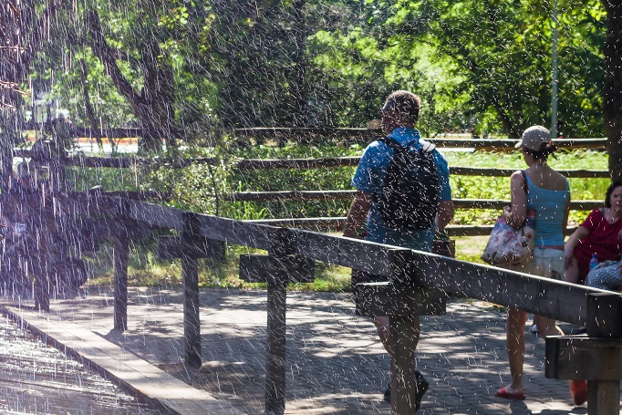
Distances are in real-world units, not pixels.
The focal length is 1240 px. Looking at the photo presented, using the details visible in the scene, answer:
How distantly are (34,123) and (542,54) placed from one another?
103ft

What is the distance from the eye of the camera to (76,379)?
8.21 m

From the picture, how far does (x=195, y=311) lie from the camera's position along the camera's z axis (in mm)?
9407

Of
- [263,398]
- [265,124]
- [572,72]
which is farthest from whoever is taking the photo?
[572,72]

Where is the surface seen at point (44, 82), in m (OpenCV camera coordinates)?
(-5.75, -2.70, 26.50)

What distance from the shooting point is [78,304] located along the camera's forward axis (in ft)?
43.8

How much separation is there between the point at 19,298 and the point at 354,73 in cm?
3114

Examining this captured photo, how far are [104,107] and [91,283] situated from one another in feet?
62.8

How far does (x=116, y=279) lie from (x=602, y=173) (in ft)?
33.8

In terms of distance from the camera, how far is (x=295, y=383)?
9190 mm

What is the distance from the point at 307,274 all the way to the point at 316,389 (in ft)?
4.07

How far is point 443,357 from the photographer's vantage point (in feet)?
34.6

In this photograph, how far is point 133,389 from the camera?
801 centimetres

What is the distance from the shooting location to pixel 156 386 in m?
8.10

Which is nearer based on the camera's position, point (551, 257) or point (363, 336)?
point (551, 257)

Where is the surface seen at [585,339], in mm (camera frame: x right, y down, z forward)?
(1045, 505, 4798)

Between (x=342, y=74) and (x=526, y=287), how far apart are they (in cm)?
3635

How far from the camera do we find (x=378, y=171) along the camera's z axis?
791 centimetres

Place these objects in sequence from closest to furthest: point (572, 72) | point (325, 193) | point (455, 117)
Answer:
point (325, 193) → point (572, 72) → point (455, 117)

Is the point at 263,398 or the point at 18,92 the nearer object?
the point at 18,92

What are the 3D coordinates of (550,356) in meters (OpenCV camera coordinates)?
(0.92, 0.57, 4.85)

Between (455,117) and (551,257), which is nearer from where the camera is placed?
(551,257)

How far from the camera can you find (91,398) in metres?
7.52
